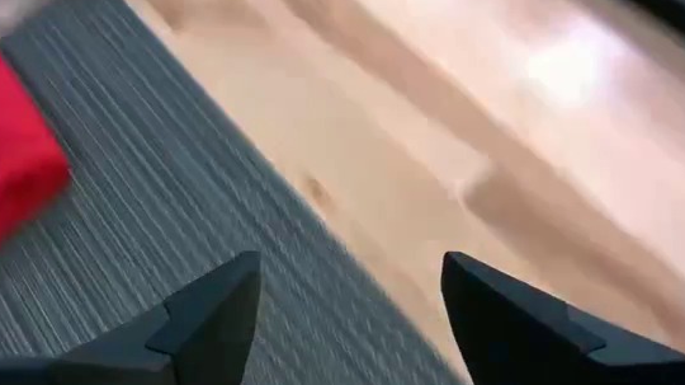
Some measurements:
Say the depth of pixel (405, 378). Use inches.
7.5 in

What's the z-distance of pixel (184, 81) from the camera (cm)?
26.0 cm

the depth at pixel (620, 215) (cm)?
20.9 cm

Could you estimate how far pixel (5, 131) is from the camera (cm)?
22.3 cm

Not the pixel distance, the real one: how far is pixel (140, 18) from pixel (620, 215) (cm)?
31.8 cm

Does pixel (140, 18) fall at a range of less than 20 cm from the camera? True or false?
False

